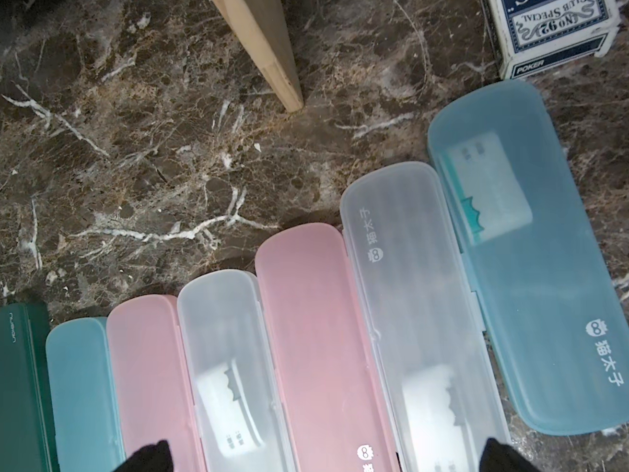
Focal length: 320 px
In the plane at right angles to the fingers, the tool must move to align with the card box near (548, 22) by 146 millimetres to the right and 131 millimetres up.
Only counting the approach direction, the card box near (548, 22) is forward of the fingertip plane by 195 millimetres.
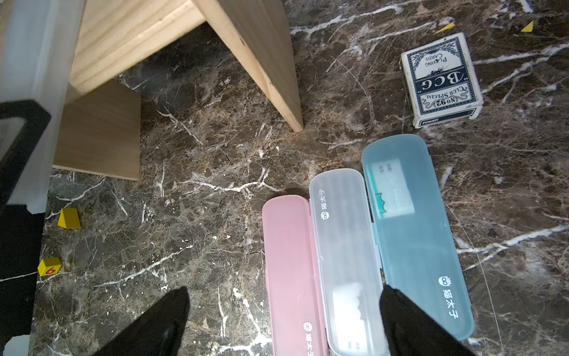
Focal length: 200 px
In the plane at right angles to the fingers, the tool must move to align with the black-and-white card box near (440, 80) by 189 millimetres to the right and 84 millimetres up.
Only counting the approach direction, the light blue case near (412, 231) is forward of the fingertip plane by 123 millimetres.
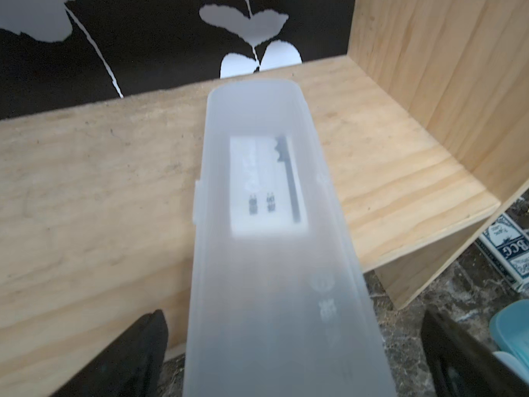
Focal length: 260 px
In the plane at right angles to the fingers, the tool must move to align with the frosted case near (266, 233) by 17 millimetres to the left and 2 millimetres up.
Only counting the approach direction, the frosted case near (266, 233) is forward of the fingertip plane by 47 millimetres.
